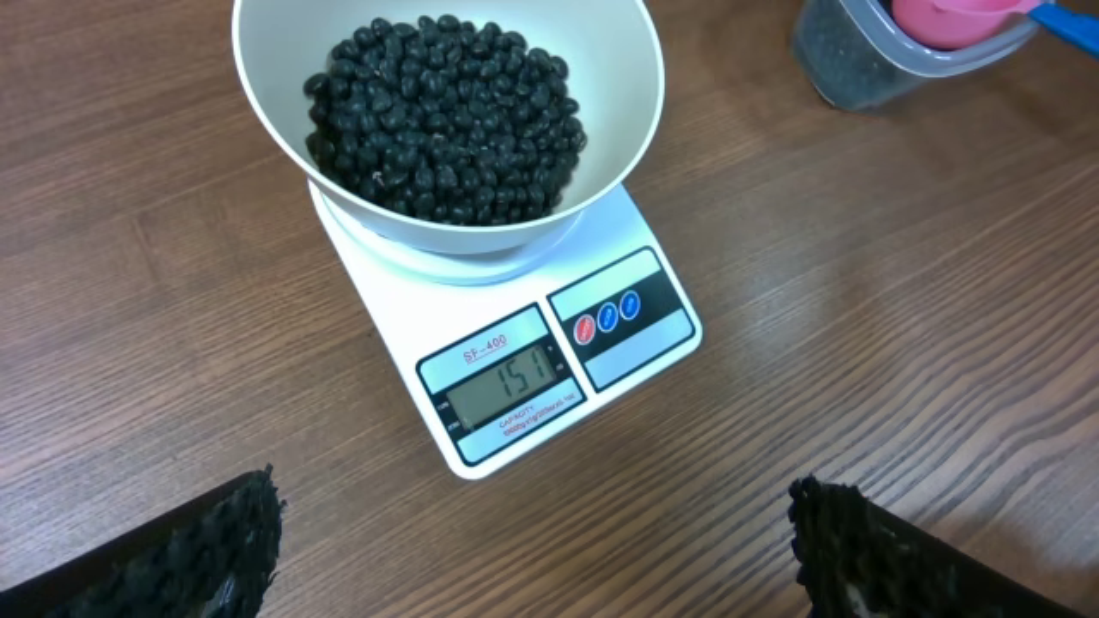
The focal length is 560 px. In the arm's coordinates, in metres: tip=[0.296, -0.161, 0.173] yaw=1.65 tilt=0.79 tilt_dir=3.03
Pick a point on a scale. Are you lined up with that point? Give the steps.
Scale: at (528, 328)
Where the gripper would land if it went straight down: (475, 494)
Gap right in the image ≈ 0.020 m
Gap up in the image ≈ 0.079 m
Image right, in the arm's axes = (cos(yaw), sin(yaw)) = (cos(1.65), sin(1.65)) = (-0.079, 0.997)
Image up, in the arm's axes = (-sin(yaw), cos(yaw)) = (-0.997, -0.079)
Move = gap right × image right + gap up × image up = 0.020 × (-0.079, 0.997) + 0.079 × (-0.997, -0.079) = (-0.080, 0.014) m
Target = tip + move = (0.296, -0.161) + (-0.080, 0.014) = (0.216, -0.147) m
Length of the move = √((-0.080)² + 0.014²) = 0.081 m
Lined up (within 0.02 m)? 0.081 ≥ 0.02, so no
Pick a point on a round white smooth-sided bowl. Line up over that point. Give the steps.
Round white smooth-sided bowl: at (596, 33)
Where the gripper would land if it went straight down: (475, 494)
Gap right in the image ≈ 0.043 m
Gap up in the image ≈ 0.213 m
Image right, in the arm's axes = (cos(yaw), sin(yaw)) = (cos(1.65), sin(1.65)) = (-0.079, 0.997)
Image up, in the arm's axes = (-sin(yaw), cos(yaw)) = (-0.997, -0.079)
Move = gap right × image right + gap up × image up = 0.043 × (-0.079, 0.997) + 0.213 × (-0.997, -0.079) = (-0.216, 0.026) m
Target = tip + move = (0.296, -0.161) + (-0.216, 0.026) = (0.080, -0.135) m
Length of the move = √((-0.216)² + 0.026²) = 0.218 m
Lined up to begin with (within 0.02 m)? 0.218 ≥ 0.02, so no
